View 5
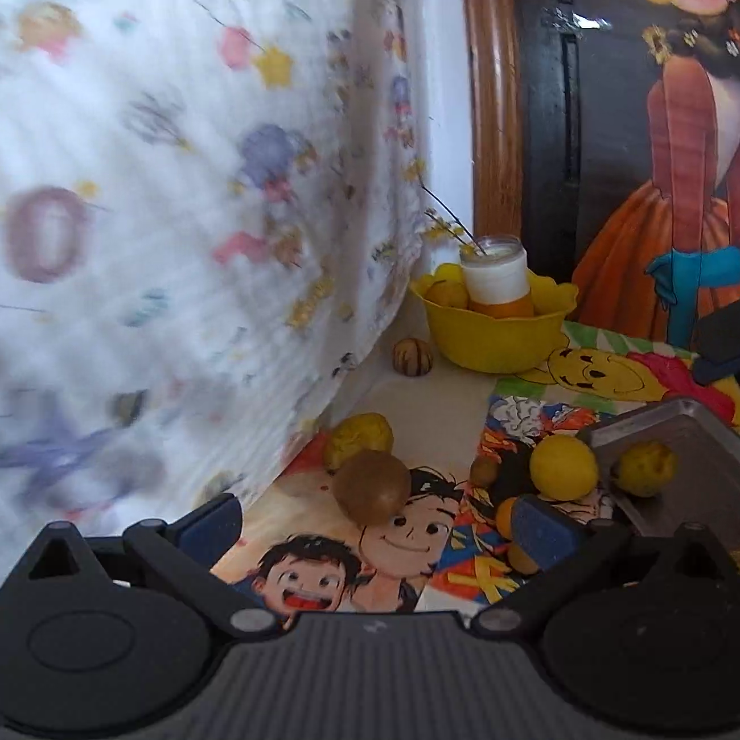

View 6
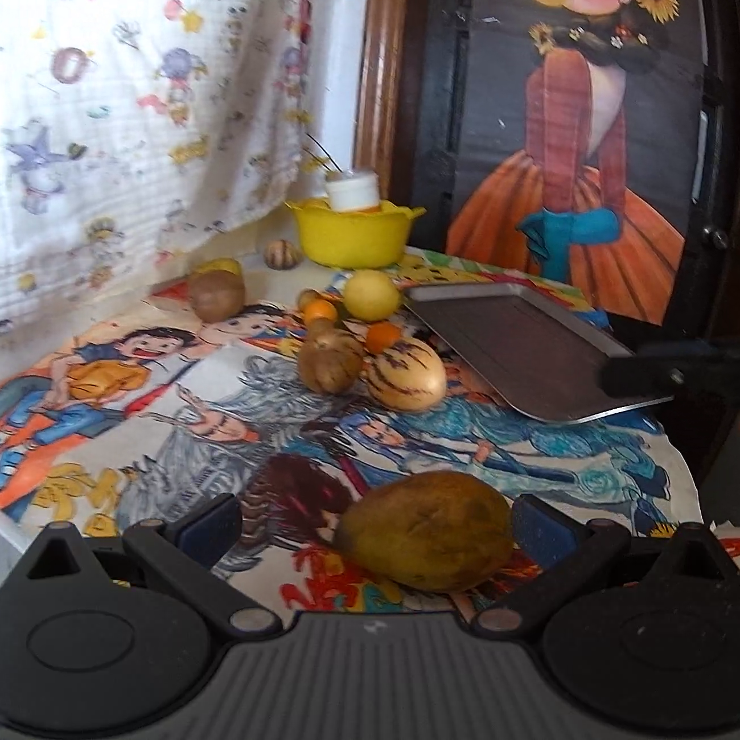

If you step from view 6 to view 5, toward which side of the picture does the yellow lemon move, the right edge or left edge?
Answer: Right edge
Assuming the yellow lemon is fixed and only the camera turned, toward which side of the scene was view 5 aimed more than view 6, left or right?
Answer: Left
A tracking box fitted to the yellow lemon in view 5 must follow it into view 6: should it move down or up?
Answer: Up
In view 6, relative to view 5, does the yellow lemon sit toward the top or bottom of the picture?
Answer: Top
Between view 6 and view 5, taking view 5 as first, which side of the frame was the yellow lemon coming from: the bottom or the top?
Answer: The bottom
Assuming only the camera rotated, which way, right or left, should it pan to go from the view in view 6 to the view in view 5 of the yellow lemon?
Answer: Left
